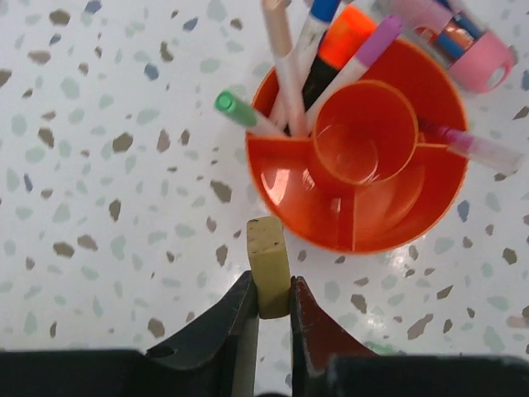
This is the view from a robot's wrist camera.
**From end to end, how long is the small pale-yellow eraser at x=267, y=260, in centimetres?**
about 4 cm

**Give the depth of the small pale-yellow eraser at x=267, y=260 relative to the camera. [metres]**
about 0.12 m

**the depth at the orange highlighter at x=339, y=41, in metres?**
about 0.22 m

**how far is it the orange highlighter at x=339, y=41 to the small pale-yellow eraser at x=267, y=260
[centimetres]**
about 17 cm

